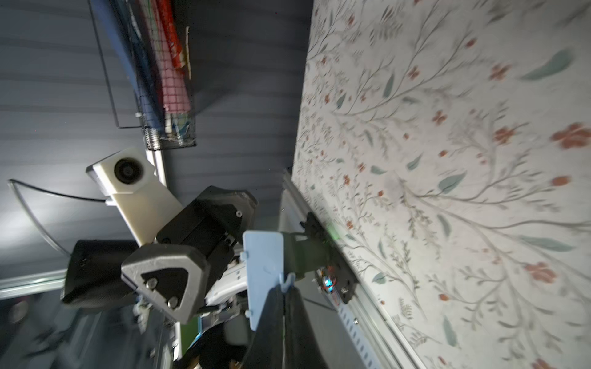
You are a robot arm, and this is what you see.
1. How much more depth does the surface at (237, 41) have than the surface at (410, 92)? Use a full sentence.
The depth gap between the surface at (410, 92) and the farther surface at (237, 41) is 26.2 cm.
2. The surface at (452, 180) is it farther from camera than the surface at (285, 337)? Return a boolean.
true
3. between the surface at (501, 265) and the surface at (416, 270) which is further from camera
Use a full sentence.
Between the surface at (501, 265) and the surface at (416, 270), the object deeper in the scene is the surface at (416, 270).
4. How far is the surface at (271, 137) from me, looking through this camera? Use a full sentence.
From the viewpoint of this photo, the surface at (271, 137) is 64.3 cm away.
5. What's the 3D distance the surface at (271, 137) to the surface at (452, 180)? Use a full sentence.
The surface at (271, 137) and the surface at (452, 180) sit about 50.1 cm from each other.
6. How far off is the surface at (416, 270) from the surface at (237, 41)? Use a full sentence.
Between the surface at (237, 41) and the surface at (416, 270), the distance is 56.6 cm.
